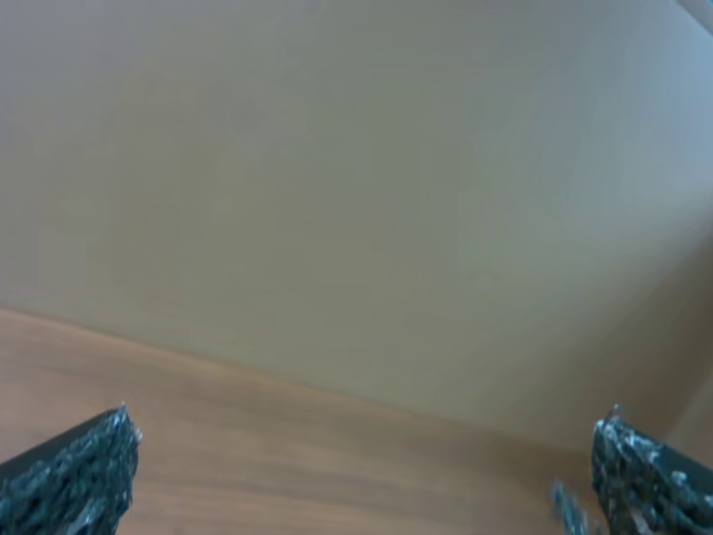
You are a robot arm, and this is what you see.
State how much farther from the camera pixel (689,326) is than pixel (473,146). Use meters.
Approximately 0.231 m.
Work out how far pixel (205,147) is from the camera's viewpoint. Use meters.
Approximately 0.573 m.
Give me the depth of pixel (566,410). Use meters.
Approximately 0.877 m.
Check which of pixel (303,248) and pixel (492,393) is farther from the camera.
Pixel (492,393).
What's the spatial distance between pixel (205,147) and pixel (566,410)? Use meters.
Approximately 0.761 m.
